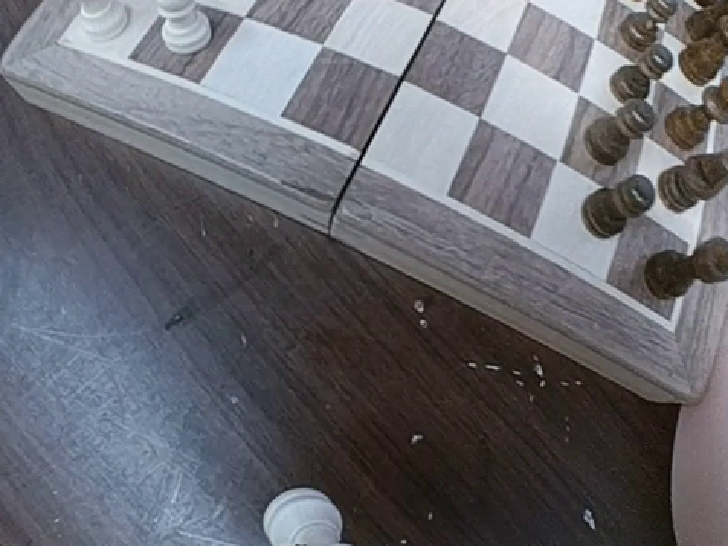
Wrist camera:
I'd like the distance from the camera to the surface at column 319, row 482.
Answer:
about 6.3 inches
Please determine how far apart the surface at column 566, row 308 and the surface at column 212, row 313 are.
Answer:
about 4.5 inches
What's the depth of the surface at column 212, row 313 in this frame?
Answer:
about 6.6 inches
